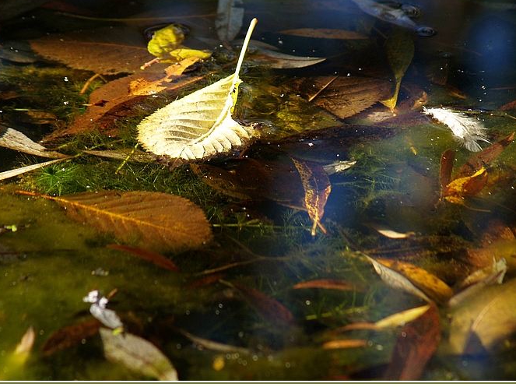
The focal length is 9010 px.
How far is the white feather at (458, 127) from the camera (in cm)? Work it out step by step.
Endpoints: (425, 107), (478, 152)
Physical span ≈ 3.6 cm
Apparent span = √((478 − 425)² + (152 − 107)²) = 70 px
Depth = focal length × physical span / apparent span = 9010 × 3.6 / 70 = 463.4 cm
